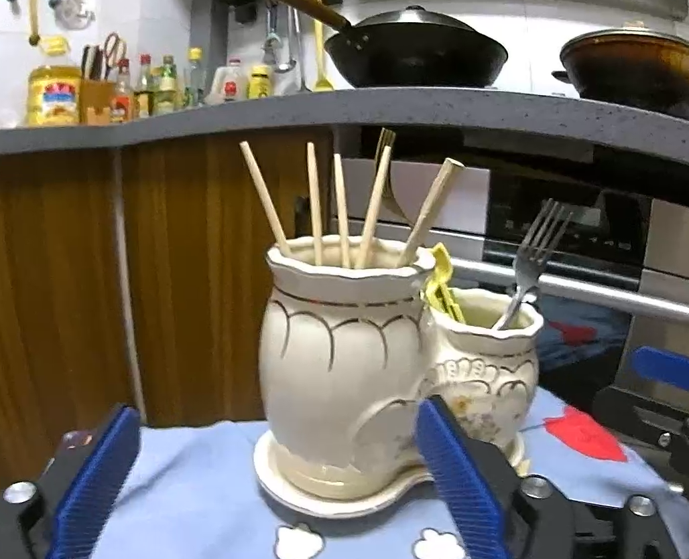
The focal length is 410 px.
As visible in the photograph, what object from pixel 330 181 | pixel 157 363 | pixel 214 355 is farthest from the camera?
pixel 157 363

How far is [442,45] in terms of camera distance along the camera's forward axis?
59.6 centimetres

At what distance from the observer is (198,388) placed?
74.1 centimetres

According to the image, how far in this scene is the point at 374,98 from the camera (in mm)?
442

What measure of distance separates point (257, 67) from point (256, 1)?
0.248m

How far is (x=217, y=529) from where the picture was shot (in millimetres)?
194

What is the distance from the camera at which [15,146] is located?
1.590 feet

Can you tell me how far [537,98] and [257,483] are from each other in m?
0.425

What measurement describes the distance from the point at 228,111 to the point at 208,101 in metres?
0.656

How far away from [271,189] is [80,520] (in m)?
0.539

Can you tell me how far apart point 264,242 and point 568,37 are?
88.2 cm

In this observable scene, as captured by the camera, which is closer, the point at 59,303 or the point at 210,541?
the point at 210,541

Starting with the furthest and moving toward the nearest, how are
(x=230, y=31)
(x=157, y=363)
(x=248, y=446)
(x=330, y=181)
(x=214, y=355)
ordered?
(x=230, y=31) → (x=157, y=363) → (x=214, y=355) → (x=330, y=181) → (x=248, y=446)

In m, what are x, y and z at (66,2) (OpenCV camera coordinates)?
(-0.841, -0.926, 0.879)

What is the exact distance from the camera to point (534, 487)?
73 mm

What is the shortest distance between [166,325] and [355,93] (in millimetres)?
554

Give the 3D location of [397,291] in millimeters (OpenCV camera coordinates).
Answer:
(23, 5, 180)

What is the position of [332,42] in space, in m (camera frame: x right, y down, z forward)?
(-0.007, -0.436, 0.673)

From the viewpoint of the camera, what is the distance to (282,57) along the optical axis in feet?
3.518

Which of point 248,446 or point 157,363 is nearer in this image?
point 248,446

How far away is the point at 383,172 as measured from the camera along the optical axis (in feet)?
0.761

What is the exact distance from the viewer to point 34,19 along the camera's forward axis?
2.653 feet

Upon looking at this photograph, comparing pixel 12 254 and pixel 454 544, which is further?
pixel 12 254
